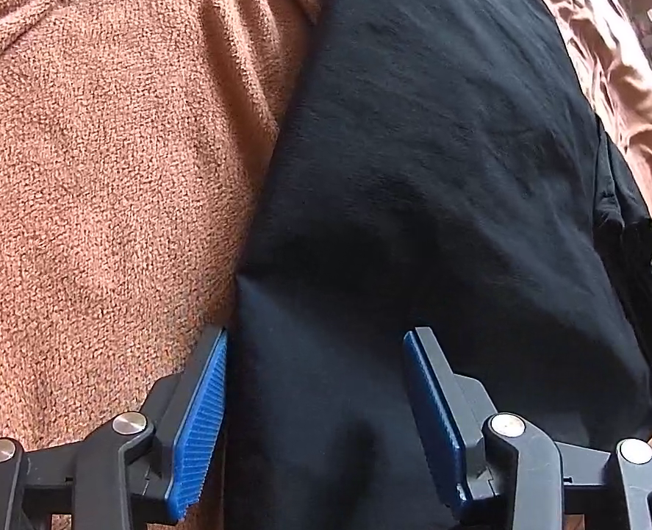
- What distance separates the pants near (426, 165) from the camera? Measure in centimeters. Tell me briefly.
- The depth at the pants near (426, 165) is 13.5 centimeters.
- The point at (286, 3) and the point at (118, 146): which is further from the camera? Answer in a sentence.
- Comparing the point at (286, 3) with the point at (118, 146), the object at greater depth is the point at (286, 3).
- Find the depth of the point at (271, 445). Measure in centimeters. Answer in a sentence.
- The distance from the camera to the point at (271, 445) is 10.6 centimeters.
